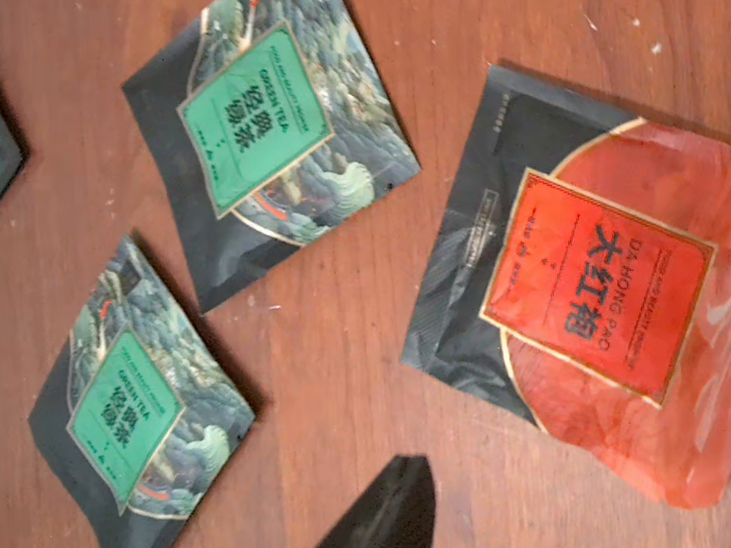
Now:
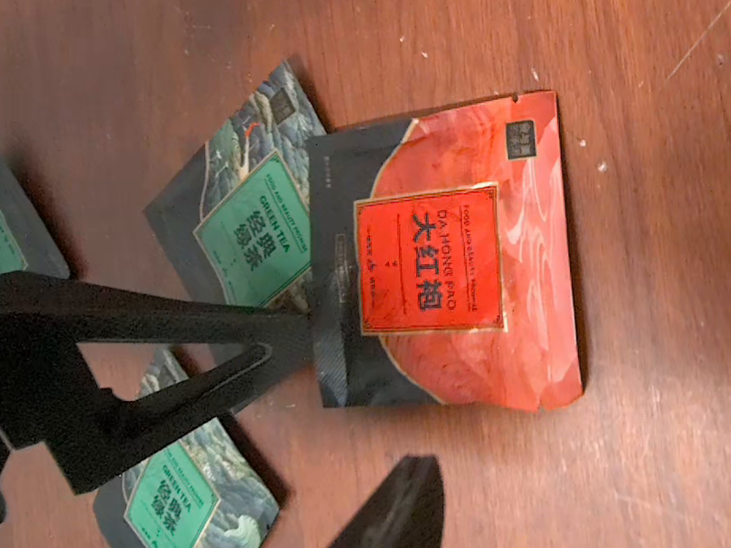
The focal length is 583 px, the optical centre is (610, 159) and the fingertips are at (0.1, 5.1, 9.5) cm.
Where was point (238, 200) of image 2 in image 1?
[234, 74]
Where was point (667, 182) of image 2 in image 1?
[728, 66]
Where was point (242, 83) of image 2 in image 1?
out of view
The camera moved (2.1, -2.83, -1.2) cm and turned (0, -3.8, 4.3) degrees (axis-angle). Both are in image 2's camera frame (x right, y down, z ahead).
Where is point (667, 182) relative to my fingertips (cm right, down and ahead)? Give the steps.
Match in image 1: (728, 66)
Lens distortion: small
Without the rotation = (728, 66) rotated by (0, 3.8, -4.3) degrees = (761, 54)
Disparity in y = 54 - 182 = -128 px
Pixels from centre = 54 - 159 = -105 px
Depth = (focal length * move down - pixels from centre * move ahead) / disparity = (583 * (-2.83) - (-105) * (-1.2)) / (-128) = (-1649.89 - 126) / (-128) = -1775.89 / (-128) = 13.9 cm
Right of the camera = (x - centre x) * depth / focal length = (667 - 610) * 13.9 / 583 = 1.4 cm
Down from the camera = (y - centre y) * depth / focal length = (182 - 159) * 13.9 / 583 = 0.5 cm
From the fingertips = (right, down, depth) - fingertips = (1.4, 0.5, 13.9) - (0.1, 5.1, 9.5) = (1.3, -4.6, 4.4) cm
Is that point where the fingertips would close? no
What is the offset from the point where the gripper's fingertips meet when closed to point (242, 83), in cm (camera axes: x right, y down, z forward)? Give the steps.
Match in image 1: out of view, so can't triangulate
Depth by eye: about 20.0 cm
Right of the camera: about -12.6 cm
Down from the camera: about -2.4 cm
From the fingertips = (right, down, depth) - fingertips = (-12.6, -2.4, 20.0) - (0.1, 5.1, 9.5) = (-12.7, -7.5, 10.5) cm
Is that point where the fingertips would close? no
